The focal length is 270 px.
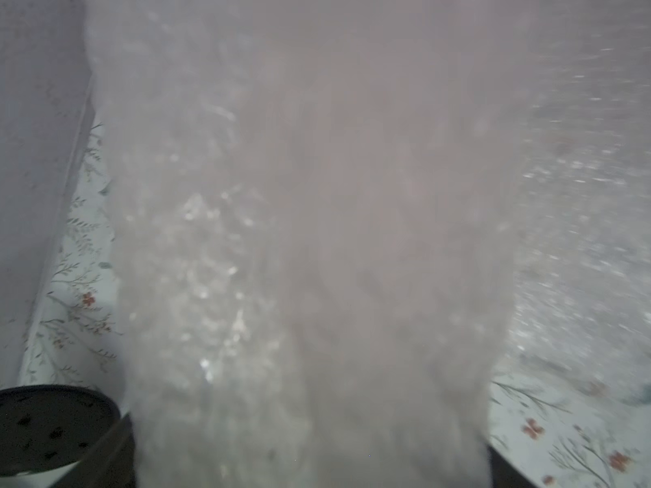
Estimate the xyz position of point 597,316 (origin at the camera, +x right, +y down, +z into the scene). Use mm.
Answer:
(202, 51, 224)

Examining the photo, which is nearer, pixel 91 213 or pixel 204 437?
pixel 204 437

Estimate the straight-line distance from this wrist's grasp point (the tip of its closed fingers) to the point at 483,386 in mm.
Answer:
197

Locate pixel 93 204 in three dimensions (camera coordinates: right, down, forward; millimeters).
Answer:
(-253, -40, 275)

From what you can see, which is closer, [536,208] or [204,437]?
[204,437]

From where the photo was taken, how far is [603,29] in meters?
0.23

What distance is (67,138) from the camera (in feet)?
0.92

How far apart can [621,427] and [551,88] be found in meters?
0.24

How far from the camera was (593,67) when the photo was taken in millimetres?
230

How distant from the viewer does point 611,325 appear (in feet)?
0.73

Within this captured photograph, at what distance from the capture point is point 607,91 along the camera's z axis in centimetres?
22.8

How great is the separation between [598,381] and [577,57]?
0.762 feet

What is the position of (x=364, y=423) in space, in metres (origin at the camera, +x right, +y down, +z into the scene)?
(0.011, 0.049, 0.081)

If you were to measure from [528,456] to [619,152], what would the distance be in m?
0.23

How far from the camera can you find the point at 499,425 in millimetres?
228

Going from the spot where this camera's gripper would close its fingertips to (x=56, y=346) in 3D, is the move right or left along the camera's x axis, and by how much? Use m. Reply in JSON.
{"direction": "left", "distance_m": 0.287}

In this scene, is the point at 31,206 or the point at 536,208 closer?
the point at 536,208

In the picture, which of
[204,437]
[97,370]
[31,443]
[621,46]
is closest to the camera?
[204,437]

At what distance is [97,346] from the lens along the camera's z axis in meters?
0.27

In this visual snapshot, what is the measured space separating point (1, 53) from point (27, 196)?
0.14 metres

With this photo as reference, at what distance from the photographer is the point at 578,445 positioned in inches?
8.77

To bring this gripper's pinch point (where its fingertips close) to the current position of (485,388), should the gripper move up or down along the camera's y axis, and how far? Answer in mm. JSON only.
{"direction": "down", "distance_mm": 57}

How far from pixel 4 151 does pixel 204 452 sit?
39.7cm

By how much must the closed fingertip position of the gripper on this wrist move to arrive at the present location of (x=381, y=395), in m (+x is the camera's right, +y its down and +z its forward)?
(0.035, 0.019, 0.040)

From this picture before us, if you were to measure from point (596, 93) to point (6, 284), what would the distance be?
59.0 cm

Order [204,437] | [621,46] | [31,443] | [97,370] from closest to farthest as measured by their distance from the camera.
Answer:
1. [204,437]
2. [31,443]
3. [621,46]
4. [97,370]

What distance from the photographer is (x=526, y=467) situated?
8.88 inches
